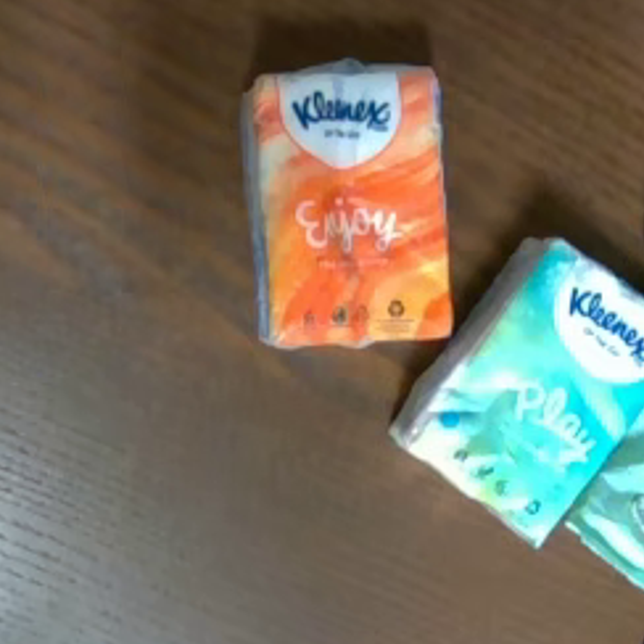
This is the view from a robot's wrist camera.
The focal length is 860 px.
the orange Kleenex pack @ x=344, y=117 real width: 5 centimetres
